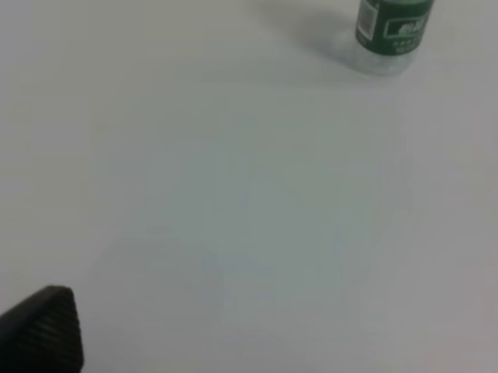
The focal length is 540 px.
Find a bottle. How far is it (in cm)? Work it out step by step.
Position in the image: (394, 10)
Endpoints: (357, 20), (422, 31)
Apparent size = sqrt((422 - 357)^2 + (31 - 20)^2) = 66 px
Actual size: about 5.0 cm
Distance = focal length * actual size / apparent size = 540 * 5.0 / 66 = 40.9 cm
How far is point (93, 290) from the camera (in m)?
0.324
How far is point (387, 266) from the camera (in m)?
0.333
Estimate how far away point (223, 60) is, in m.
0.464
